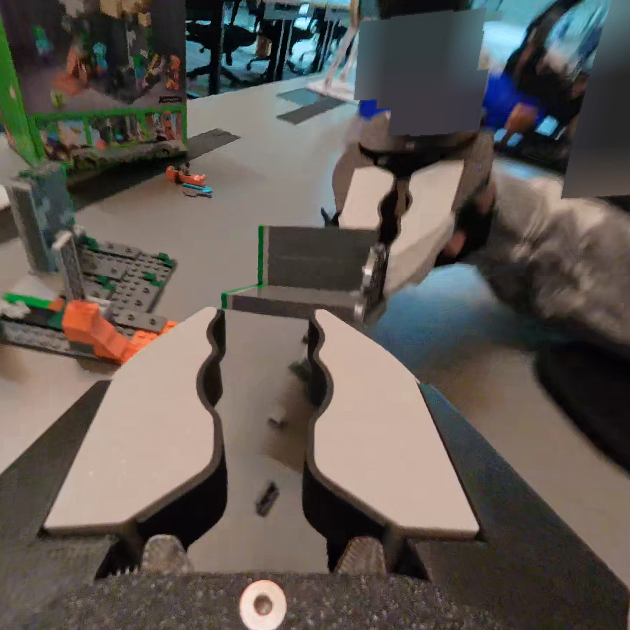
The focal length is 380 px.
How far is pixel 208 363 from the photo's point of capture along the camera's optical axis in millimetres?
95

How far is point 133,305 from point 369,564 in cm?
26.6

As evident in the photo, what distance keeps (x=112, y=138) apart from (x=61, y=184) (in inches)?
7.72

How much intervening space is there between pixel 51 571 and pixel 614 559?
0.288 metres

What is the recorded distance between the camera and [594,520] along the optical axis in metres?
0.244

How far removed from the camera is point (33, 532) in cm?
5.3

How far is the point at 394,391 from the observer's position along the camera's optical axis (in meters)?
0.093

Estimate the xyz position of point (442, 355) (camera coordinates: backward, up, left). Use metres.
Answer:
(-0.330, -0.035, -0.100)

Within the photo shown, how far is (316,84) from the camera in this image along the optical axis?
3.700 ft

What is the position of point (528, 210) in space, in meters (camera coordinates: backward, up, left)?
(-0.330, 0.080, -0.162)

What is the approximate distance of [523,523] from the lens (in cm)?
6.6

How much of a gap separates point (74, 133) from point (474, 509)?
1.609ft

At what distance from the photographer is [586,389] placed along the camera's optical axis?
31.2 cm

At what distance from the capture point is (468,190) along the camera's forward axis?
224 mm

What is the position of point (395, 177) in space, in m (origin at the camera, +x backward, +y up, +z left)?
(-0.244, 0.080, -0.045)

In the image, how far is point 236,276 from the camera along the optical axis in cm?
34.3
